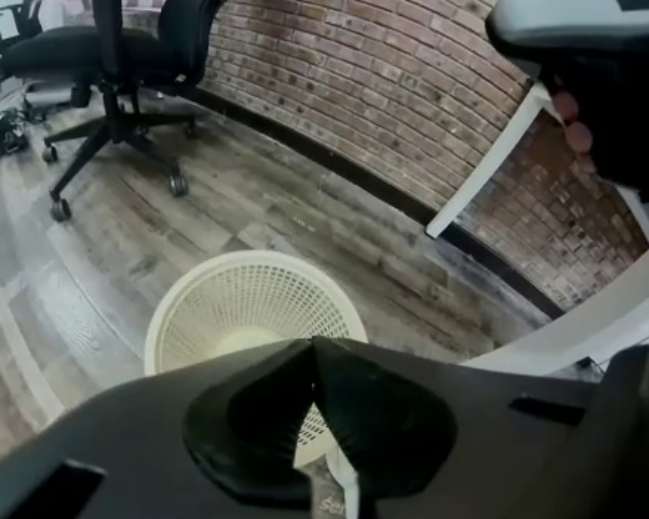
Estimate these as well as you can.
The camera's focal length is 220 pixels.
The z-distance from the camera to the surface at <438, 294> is 787mm.
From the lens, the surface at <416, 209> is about 974mm away.
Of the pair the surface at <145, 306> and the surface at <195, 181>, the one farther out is the surface at <195, 181>.
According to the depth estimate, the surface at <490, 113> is 599mm from the camera.
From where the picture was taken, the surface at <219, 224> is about 623mm away.
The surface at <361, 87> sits 712mm from the camera.
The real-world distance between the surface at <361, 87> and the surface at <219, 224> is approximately 737mm.
